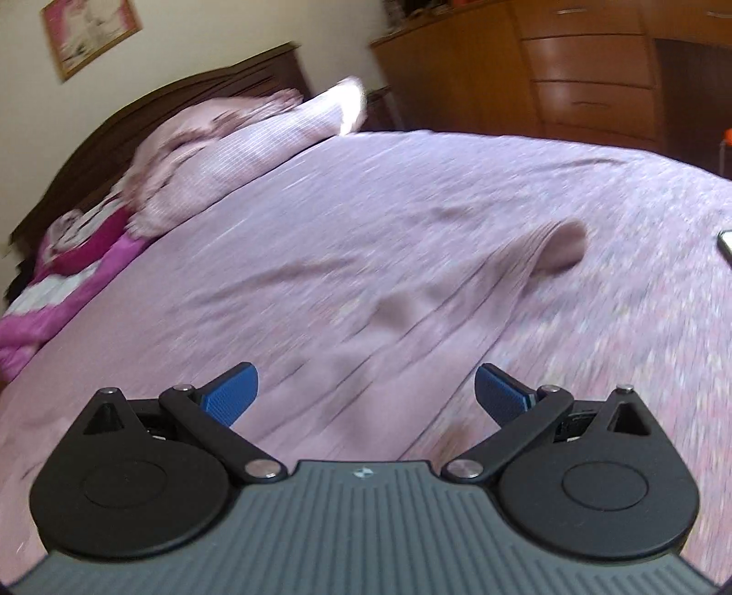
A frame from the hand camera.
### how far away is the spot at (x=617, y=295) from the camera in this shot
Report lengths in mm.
Somewhere near 161 mm.

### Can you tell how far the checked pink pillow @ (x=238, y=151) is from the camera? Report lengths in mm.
961 mm, roughly.

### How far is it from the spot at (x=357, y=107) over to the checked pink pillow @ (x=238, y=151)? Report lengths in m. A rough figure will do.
The distance is about 0.48 m.

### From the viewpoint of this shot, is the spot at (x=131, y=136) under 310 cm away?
yes

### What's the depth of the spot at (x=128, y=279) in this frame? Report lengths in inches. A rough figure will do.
28 in, roughly.

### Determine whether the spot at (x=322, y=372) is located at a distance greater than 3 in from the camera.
yes

